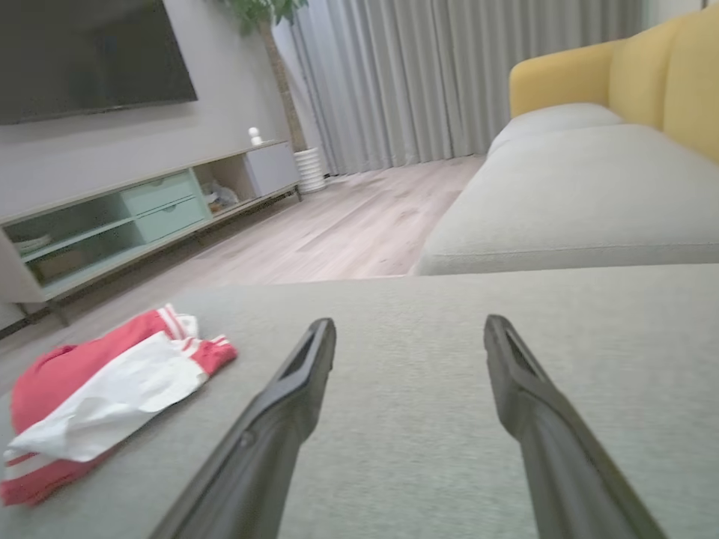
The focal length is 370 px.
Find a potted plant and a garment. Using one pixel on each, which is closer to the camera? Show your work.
Potted plant: pixel (256, 19), depth: about 284.8 cm
Garment: pixel (96, 386), depth: about 27.5 cm
Compare the depths: 27.5 < 284.8
Closer to the camera: garment
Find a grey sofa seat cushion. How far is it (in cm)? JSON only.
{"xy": [589, 197], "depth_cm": 59.9}
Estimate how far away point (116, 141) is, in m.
2.061
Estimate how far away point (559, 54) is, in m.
2.300
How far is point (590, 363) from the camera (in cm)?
23.9
